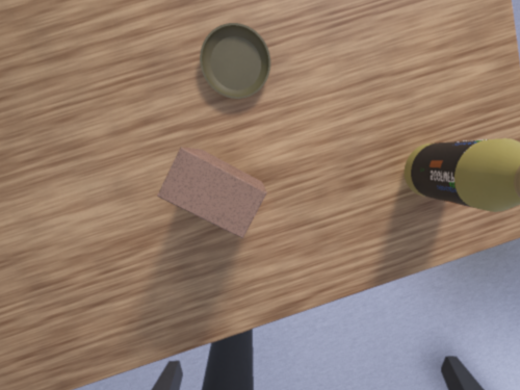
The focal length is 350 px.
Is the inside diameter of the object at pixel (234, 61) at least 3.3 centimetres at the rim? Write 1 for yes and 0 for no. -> 1
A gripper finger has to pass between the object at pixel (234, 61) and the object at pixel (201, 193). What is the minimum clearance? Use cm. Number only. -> 5.1
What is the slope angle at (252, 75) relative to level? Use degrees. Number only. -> 1
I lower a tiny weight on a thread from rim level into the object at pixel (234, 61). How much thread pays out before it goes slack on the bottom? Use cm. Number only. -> 0.7
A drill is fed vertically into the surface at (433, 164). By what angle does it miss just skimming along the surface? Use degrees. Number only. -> 0
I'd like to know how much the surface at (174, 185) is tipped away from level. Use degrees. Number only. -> 0
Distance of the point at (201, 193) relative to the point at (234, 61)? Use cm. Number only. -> 14.6
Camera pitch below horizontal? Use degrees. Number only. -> 84
